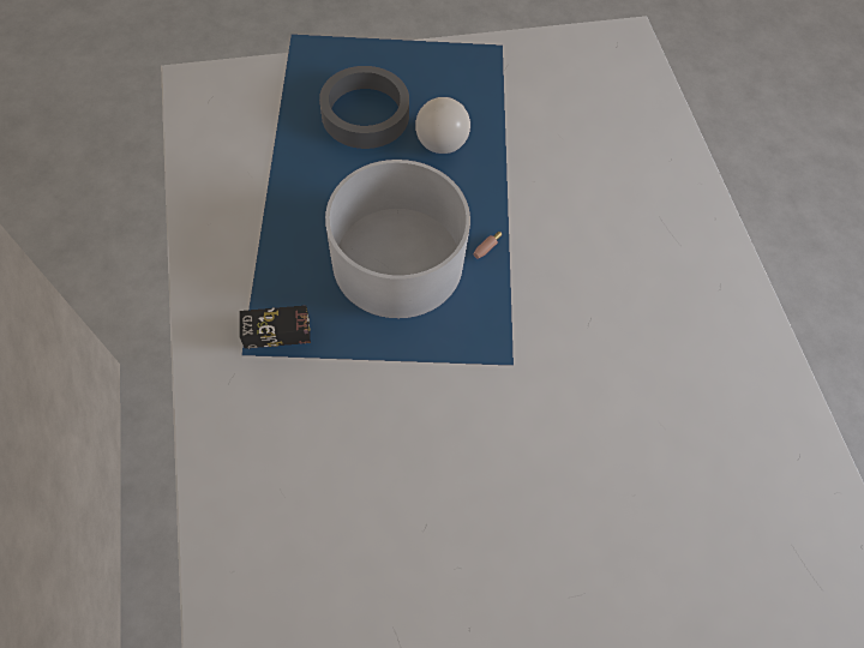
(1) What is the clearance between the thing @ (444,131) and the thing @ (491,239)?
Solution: 10.1 centimeters.
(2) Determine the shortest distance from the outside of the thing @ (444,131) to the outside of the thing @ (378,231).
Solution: 6.2 centimeters.
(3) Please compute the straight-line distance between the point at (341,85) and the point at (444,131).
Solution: 14.4 centimeters.
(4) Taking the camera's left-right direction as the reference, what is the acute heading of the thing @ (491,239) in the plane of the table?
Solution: 48 degrees.
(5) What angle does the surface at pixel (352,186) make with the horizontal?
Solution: 89 degrees.
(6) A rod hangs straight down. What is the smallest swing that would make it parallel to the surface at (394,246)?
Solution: 90 degrees.
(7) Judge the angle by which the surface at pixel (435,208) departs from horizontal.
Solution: 89 degrees.
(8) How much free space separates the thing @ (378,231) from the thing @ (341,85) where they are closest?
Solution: 7.9 centimeters.
